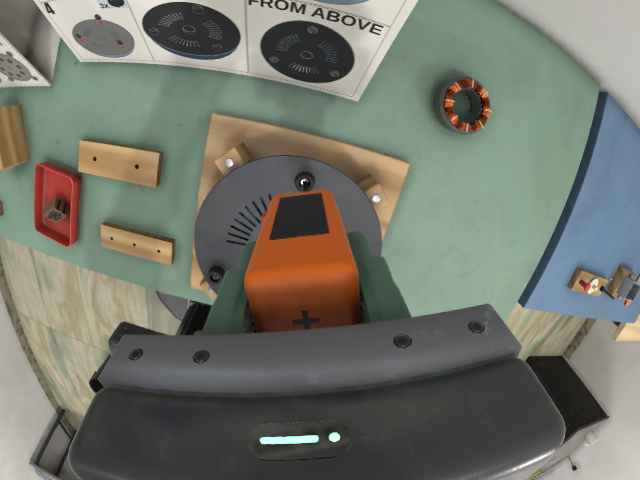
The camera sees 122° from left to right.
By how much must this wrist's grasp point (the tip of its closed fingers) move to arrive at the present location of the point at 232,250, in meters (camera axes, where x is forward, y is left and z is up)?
(0.184, 0.096, -0.006)

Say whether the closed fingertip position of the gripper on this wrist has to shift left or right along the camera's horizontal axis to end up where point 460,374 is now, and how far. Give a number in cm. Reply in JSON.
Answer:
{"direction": "right", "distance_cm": 3.9}

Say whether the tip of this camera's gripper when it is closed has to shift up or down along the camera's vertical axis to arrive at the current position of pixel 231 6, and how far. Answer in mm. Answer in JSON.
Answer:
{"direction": "up", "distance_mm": 227}

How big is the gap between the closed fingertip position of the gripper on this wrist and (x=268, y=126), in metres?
0.25

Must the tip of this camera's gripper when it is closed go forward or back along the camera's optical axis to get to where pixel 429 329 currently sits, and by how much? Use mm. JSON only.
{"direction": "back", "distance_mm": 92}

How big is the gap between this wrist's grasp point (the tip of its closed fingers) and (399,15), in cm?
21.5

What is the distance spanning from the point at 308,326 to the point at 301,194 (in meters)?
0.10

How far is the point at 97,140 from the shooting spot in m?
0.35

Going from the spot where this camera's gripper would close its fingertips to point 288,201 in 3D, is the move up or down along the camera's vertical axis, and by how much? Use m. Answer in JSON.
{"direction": "up", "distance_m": 0.030}

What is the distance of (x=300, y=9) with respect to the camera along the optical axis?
21.4cm

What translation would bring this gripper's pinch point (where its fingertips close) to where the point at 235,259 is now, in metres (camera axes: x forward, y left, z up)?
(0.189, 0.094, -0.017)

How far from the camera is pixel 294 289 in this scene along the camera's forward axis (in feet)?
0.34

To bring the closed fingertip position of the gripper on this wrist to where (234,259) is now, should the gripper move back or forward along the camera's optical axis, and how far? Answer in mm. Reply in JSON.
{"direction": "forward", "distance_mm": 189}

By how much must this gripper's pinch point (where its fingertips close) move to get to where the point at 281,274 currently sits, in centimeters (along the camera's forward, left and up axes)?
(-6.1, 0.5, -0.5)

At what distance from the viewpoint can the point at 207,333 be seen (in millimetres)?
89

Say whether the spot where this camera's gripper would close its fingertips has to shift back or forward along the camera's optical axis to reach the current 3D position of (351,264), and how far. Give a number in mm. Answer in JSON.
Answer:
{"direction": "back", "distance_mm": 59}

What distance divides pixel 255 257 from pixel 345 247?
3.5cm

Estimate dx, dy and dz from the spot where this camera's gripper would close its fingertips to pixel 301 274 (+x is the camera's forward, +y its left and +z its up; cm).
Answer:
(-6.1, -0.2, -0.5)

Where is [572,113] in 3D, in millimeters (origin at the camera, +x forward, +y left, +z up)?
(361, -442, 221)

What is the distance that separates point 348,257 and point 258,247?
3.9 cm
